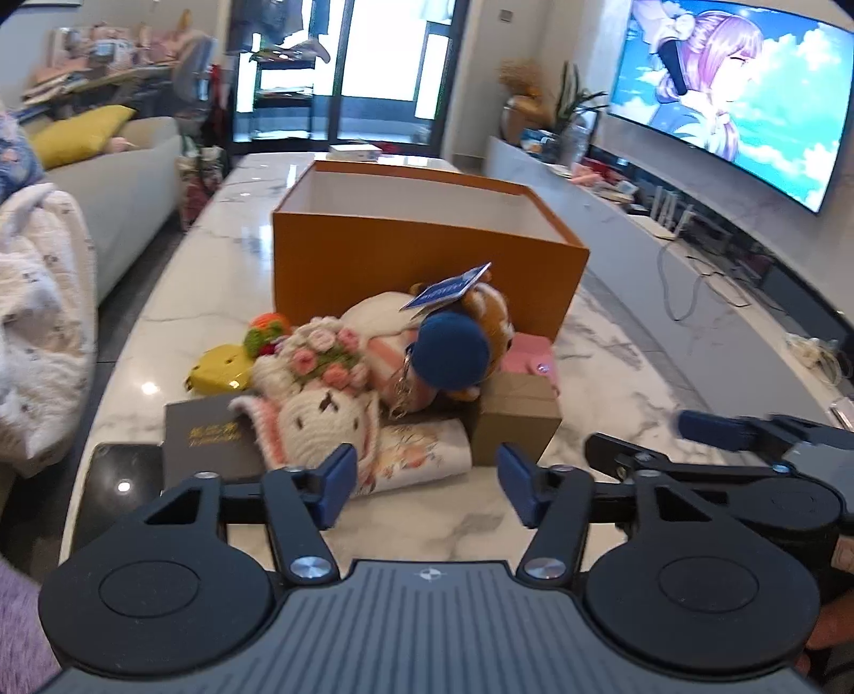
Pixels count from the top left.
Camera's view: is rightward or leftward the way to push the TV so it ends up touching the blue hat?
Leftward

Tapping the blue hat on its left side as the camera sees it: will that move the blue hat away from the TV?
No

If someone said the blue hat is farther from the camera than the TV, would they be wrong or right?
Wrong

